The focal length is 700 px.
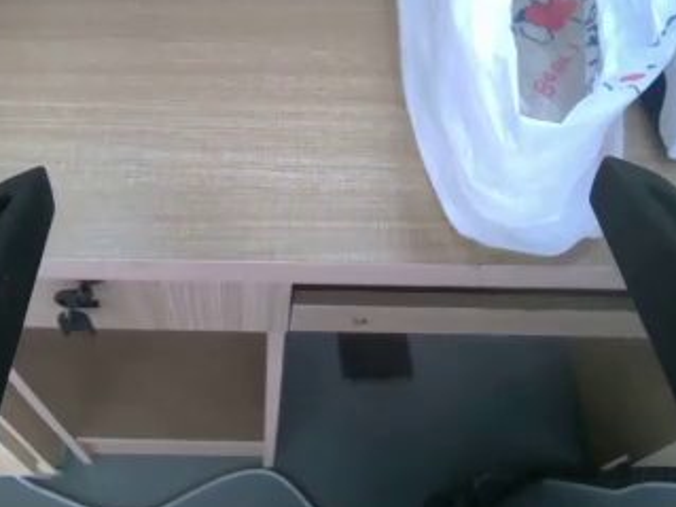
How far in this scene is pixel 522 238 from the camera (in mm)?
399

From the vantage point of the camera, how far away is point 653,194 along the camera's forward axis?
12.3 centimetres

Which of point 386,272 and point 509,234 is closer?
point 509,234

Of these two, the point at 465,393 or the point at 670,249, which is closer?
the point at 670,249

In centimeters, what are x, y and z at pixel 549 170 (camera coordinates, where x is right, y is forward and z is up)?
(10.3, 36.9, 4.2)

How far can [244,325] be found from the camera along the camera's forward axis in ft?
1.74

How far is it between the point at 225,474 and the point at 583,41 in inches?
29.46

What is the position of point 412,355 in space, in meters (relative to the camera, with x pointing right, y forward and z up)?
(0.106, 1.127, -0.157)

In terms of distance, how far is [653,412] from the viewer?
0.92 metres

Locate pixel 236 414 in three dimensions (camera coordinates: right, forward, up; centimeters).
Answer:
(-13.9, 93.4, -21.2)

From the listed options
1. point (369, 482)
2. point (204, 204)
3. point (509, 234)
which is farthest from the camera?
point (369, 482)

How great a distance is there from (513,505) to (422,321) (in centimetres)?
59.6

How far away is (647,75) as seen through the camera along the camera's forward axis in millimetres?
397

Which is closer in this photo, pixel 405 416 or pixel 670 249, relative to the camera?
pixel 670 249

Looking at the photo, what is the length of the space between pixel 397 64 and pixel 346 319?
0.623 ft

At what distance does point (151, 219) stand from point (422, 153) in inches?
6.83

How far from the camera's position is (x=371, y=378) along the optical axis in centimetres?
108.9

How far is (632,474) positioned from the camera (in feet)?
3.42

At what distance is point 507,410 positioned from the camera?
1.10 metres

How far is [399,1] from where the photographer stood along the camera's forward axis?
51.7 cm

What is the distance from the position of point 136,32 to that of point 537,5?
305 mm

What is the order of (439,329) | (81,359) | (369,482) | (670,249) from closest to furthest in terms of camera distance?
(670,249)
(439,329)
(81,359)
(369,482)

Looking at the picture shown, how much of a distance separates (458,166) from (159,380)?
2.203ft
